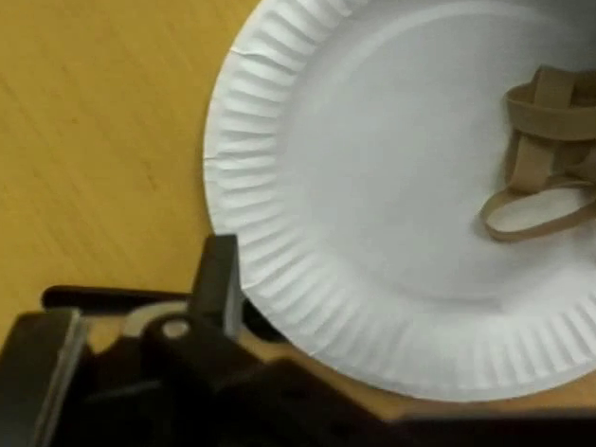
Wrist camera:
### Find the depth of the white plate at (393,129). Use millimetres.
303 millimetres

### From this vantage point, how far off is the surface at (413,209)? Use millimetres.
317 millimetres

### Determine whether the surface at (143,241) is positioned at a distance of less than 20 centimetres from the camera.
No

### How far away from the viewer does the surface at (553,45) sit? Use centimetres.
28.3 centimetres

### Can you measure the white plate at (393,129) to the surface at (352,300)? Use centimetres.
8.5 centimetres

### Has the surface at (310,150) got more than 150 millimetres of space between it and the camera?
Yes

